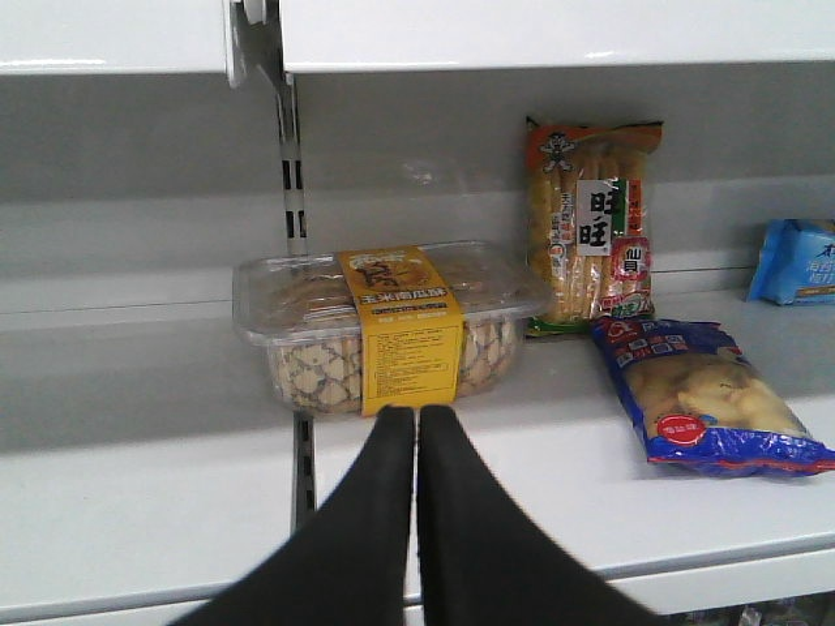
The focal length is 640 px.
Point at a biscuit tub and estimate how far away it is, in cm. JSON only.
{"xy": [294, 303], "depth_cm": 48.7}
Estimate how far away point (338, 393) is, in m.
0.480
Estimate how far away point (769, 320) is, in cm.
65.6
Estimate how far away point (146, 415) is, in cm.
50.0
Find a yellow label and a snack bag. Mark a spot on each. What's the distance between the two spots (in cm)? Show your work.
Yellow label: pixel (410, 312), depth ≈ 46.4 cm
Snack bag: pixel (587, 241), depth ≈ 60.5 cm
Offset in the image plane ≈ 17.6 cm
Depth offset = 60.5 − 46.4 = 14.1 cm
Straight-line distance = √(offset in the image plane² + depth offset²) = √(17.6² + 14.1²) = 22.6 cm
